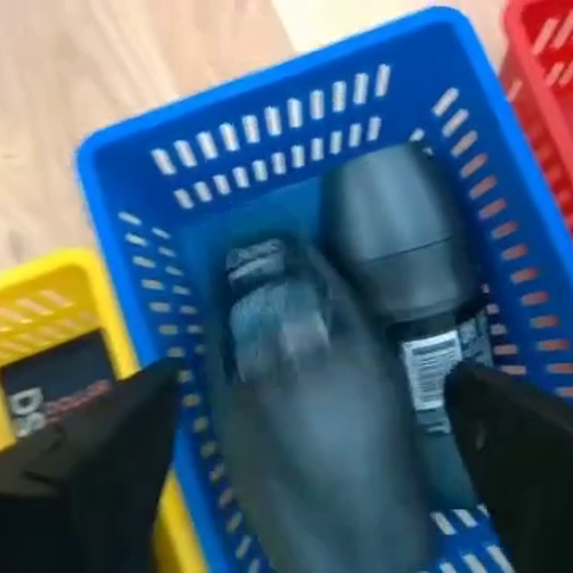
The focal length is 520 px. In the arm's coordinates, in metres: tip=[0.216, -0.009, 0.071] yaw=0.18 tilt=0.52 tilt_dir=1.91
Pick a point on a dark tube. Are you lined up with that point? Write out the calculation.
Dark tube: pixel (306, 400)
Where the gripper would land: (310, 377)
Gap right in the picture ≈ -0.001 m
Gap up in the picture ≈ -0.006 m
Picture right, in the arm's axes = (cos(yaw), sin(yaw)) = (cos(0.18), sin(0.18)) = (0.984, 0.179)
Picture up, in the arm's axes = (-sin(yaw), cos(yaw)) = (-0.179, 0.984)
Move = gap right · picture right + gap up · picture up = -0.001 · (0.984, 0.179) + (-0.006) · (-0.179, 0.984) = (0.000, -0.006) m
Target = tip + move = (0.216, -0.009) + (0.000, -0.006) = (0.216, -0.015) m
Length of the move = √(0.000² + (-0.006)²) = 0.006 m
Lined up (within 0.02 m)? 0.006 < 0.02, so yes
